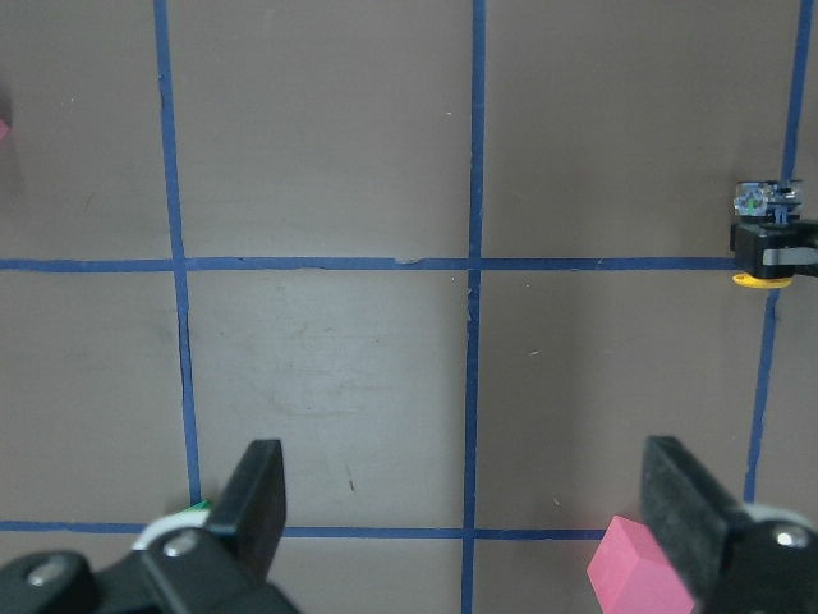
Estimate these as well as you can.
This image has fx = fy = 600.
How would you describe where the button at [764, 250] is, relative to the fingers, on all three gripper axes (centimetres)? Use a full sentence.
Relative to the jaws and in their own frame, the button at [764, 250] is 22.7cm to the right, 2.2cm up and 27.8cm forward.
